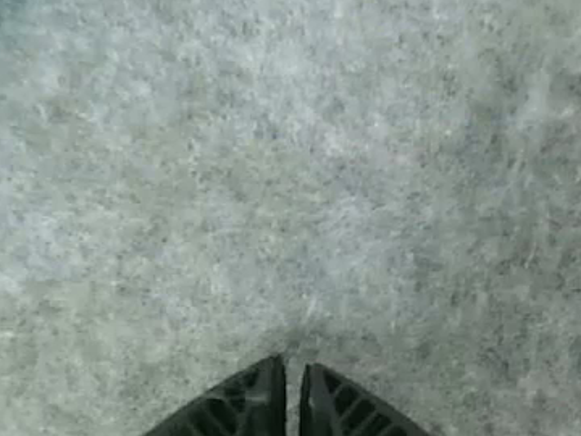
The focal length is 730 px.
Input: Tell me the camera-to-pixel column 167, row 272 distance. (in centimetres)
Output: 13.7 centimetres
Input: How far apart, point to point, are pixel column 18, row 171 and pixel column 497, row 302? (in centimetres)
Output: 9.4 centimetres
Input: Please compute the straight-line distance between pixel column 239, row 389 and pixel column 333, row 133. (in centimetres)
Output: 5.4 centimetres
